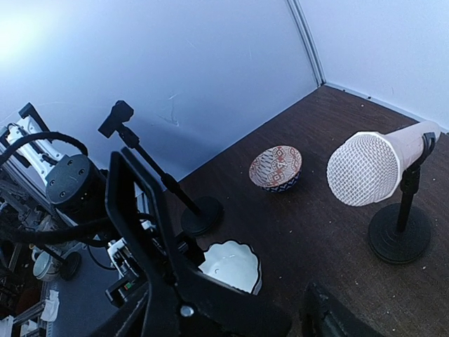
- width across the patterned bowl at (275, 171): 4.4 inches
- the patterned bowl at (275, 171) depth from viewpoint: 21.2 inches
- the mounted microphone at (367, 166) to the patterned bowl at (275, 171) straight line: 16.3 inches
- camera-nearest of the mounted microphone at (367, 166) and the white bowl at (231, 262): the mounted microphone
